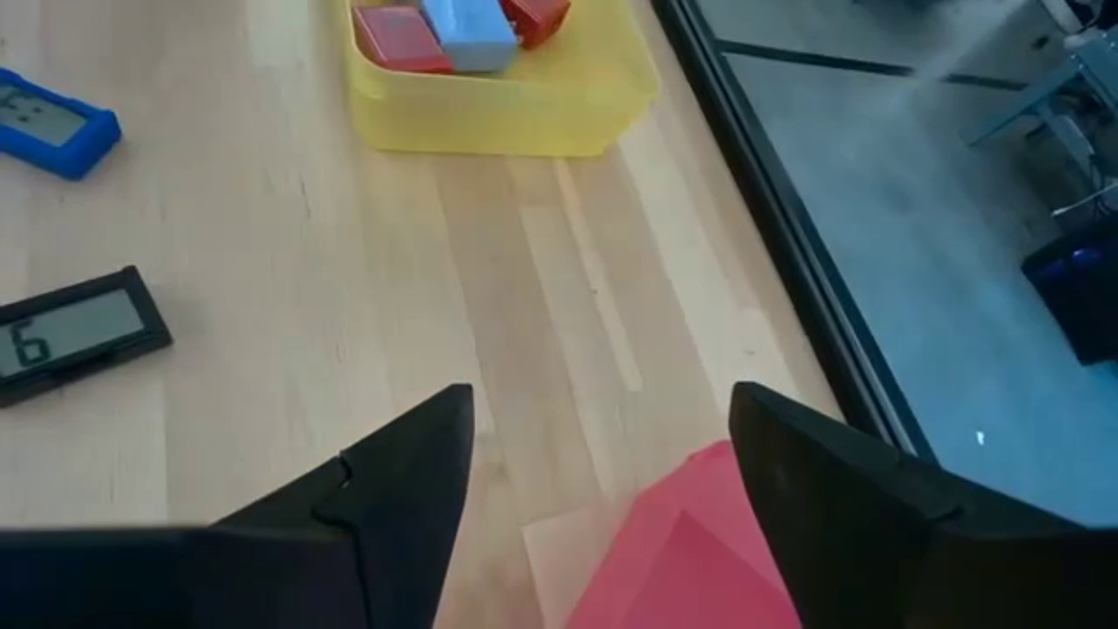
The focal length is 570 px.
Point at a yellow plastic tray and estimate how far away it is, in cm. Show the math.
Position in the image: (556, 107)
Edge pixels: (346, 78), (657, 78)
Size in pixels = 657 - 346 = 311 px
True size ≈ 18.8 cm
Distance from the camera = focal length · true size / size in pixels = 570 · 18.8 / 311 = 34.5 cm
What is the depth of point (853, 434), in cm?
8.1
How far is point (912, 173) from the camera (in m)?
2.284
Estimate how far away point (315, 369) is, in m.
0.267
